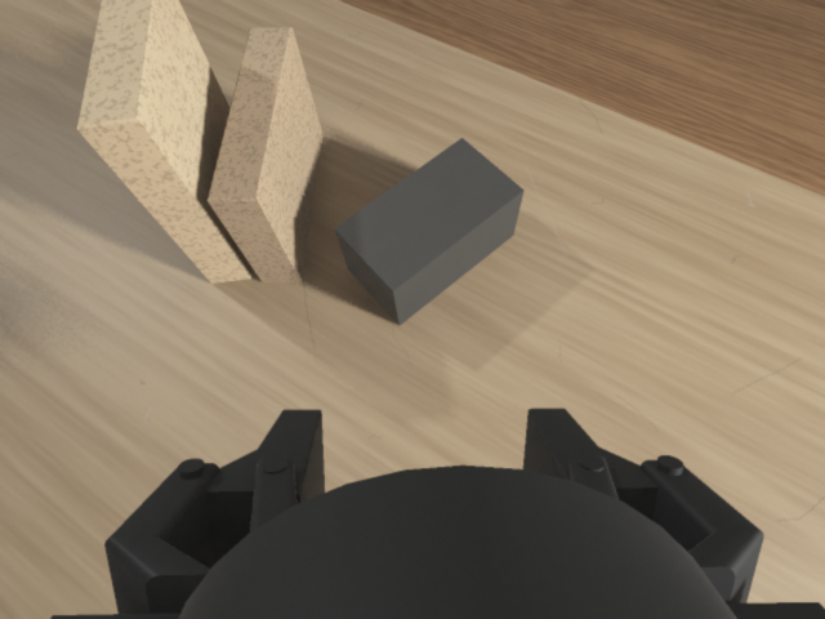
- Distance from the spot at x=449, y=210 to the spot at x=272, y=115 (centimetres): 8.7 centimeters
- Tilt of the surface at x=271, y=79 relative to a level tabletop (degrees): 0°
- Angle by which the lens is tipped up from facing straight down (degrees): 24°
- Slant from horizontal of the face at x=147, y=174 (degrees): 90°
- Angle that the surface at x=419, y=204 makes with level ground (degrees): 0°
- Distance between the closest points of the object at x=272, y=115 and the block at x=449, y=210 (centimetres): 2.4 centimeters
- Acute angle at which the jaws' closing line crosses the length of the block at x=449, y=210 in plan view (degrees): 39°
